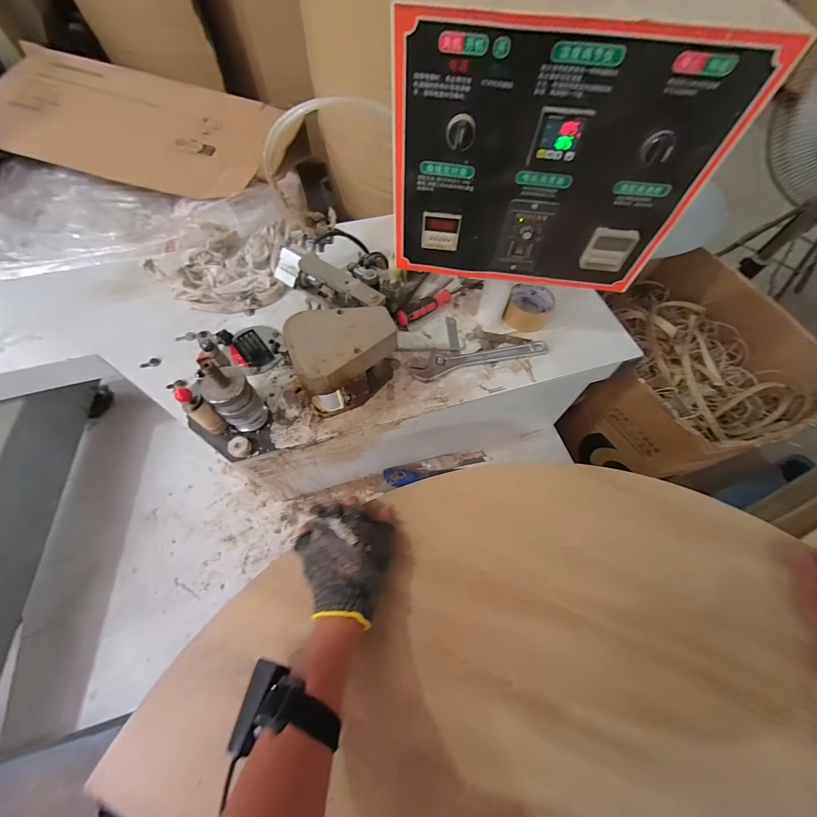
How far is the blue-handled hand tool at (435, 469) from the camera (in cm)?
76.8
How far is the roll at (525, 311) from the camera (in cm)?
65.1
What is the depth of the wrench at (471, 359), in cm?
60.8
